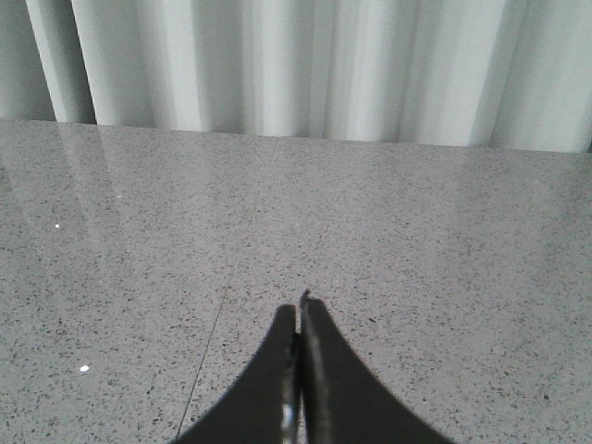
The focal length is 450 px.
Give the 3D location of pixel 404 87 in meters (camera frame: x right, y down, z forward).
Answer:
(0.158, -0.176, 0.648)

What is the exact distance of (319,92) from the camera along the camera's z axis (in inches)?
25.80

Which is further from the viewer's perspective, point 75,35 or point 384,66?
point 75,35

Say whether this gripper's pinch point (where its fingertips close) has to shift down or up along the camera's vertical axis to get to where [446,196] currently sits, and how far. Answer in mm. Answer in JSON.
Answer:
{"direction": "up", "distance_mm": 49}

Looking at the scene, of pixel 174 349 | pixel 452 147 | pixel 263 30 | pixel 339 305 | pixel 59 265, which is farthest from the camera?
pixel 452 147

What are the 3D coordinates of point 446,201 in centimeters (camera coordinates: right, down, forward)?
(17.6, -1.2, 52.3)

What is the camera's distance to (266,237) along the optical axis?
455 mm

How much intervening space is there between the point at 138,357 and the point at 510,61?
58.3 cm

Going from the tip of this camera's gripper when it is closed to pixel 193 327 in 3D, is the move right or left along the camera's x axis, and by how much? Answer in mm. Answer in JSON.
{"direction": "left", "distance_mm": 79}

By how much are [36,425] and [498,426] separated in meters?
0.287

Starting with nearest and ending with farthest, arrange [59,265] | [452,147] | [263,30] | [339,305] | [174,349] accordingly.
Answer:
1. [174,349]
2. [339,305]
3. [59,265]
4. [263,30]
5. [452,147]

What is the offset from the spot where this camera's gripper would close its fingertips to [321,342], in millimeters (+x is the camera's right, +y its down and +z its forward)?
(3, -6, -26)

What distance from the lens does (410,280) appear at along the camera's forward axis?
405 mm

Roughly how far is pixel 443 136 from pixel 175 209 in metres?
0.405

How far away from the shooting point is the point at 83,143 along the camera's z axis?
0.631m

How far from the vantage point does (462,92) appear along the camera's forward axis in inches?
24.74

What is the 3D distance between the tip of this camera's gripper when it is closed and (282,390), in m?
0.042

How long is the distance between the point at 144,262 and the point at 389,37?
1.368ft

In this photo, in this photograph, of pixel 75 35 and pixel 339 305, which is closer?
pixel 339 305

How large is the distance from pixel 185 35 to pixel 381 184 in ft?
1.061

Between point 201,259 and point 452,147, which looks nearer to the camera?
point 201,259

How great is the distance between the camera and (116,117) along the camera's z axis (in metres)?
0.693

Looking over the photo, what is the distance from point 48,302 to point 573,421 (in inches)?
15.39

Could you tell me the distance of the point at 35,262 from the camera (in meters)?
0.415

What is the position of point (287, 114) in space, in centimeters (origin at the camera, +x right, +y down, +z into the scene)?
(-0.8, -14.1, 66.0)

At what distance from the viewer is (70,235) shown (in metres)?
0.450

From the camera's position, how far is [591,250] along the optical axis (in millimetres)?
450
